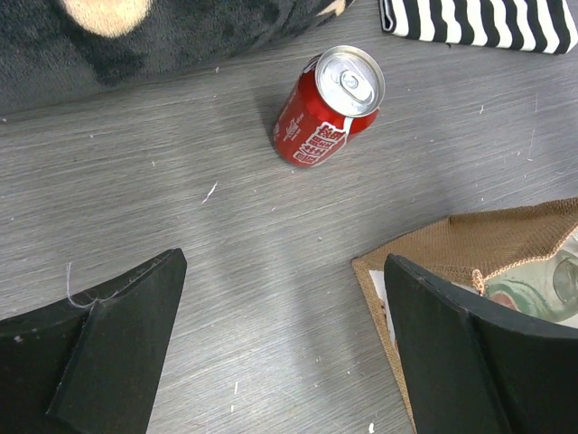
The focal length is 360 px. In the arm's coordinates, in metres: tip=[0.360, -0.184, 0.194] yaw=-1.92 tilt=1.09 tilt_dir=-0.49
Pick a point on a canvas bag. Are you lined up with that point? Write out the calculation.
Canvas bag: pixel (452, 244)
Spot straight below the gripper: (233, 272)
Error right in the image ~ 0.183 m
Error up in the image ~ 0.026 m
Image right, in the arm's axes = (cos(yaw), sin(yaw)) = (cos(-1.92), sin(-1.92)) = (-0.342, -0.940)
Image up, in the arm's axes = (-sin(yaw), cos(yaw)) = (0.940, -0.342)
Move = error right * image right + error up * image up = 0.183 * (-0.342, -0.940) + 0.026 * (0.940, -0.342) = (-0.038, -0.181) m
Target = tip + move = (0.360, -0.184) + (-0.038, -0.181) = (0.322, -0.365) m
Length of the move = sqrt((-0.038)**2 + (-0.181)**2) = 0.185 m
Lined up (within 0.02 m)? 0.185 >= 0.02, so no
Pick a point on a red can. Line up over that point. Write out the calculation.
Red can: pixel (327, 107)
Spot straight below the gripper: (233, 272)
Error right in the image ~ 0.047 m
Error up in the image ~ 0.110 m
Image right, in the arm's axes = (cos(yaw), sin(yaw)) = (cos(-1.92), sin(-1.92)) = (-0.342, -0.940)
Image up, in the arm's axes = (-sin(yaw), cos(yaw)) = (0.940, -0.342)
Move = error right * image right + error up * image up = 0.047 * (-0.342, -0.940) + 0.110 * (0.940, -0.342) = (0.087, -0.082) m
Target = tip + move = (0.360, -0.184) + (0.087, -0.082) = (0.447, -0.266) m
Length of the move = sqrt(0.087**2 + (-0.082)**2) = 0.120 m
Already lined up (within 0.02 m)? 0.120 >= 0.02, so no
